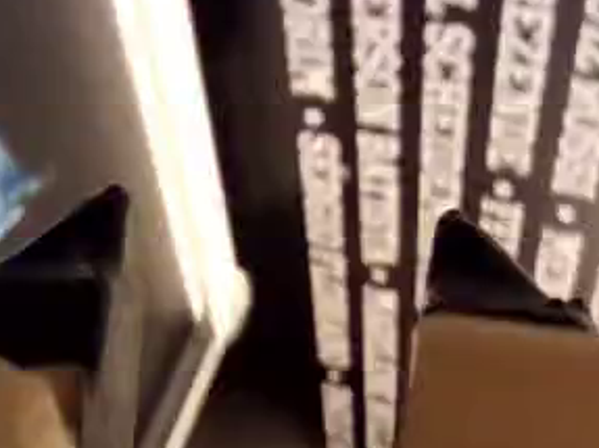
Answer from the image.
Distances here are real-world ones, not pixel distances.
direct distance the spot at 230,94–the spot at 355,115: 87 millimetres
the spot at 570,101 camera distance: 653 millimetres
closer to camera (the spot at 355,115 vs the spot at 140,61): The spot at 140,61
est. distance the spot at 572,146 to the spot at 547,88: 50 millimetres
real distance the spot at 140,61 to the spot at 441,134: 205 millimetres
estimated depth of the spot at 572,146: 683 millimetres
measured depth of the spot at 441,134: 712 millimetres
